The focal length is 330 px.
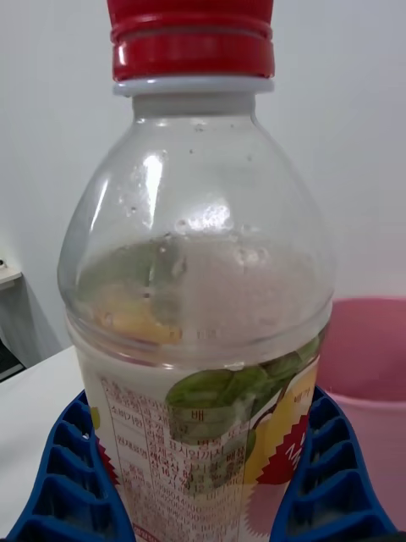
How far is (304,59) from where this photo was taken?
0.32 m

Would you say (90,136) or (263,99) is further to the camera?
(90,136)

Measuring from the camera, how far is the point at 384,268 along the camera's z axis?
335 millimetres

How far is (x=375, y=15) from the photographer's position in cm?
27.0

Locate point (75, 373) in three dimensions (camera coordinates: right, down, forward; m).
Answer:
(-0.286, 0.230, 0.765)

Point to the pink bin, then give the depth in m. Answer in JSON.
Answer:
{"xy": [373, 346], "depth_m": 0.344}

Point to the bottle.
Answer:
(200,322)

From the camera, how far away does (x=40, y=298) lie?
1.39 meters

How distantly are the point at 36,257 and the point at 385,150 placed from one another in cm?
118.2

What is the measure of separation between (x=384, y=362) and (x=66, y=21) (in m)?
0.72

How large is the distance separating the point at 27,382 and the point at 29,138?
61.7 cm

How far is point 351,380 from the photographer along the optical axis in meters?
0.36

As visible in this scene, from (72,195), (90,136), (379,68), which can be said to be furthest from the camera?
(72,195)

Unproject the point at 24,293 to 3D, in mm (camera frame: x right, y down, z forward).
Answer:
(-818, 93, 1549)

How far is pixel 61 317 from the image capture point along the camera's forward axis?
1262 millimetres

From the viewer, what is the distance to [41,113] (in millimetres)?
763

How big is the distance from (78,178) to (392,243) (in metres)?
0.66

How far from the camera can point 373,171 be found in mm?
311

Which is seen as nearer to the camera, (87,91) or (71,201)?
(87,91)
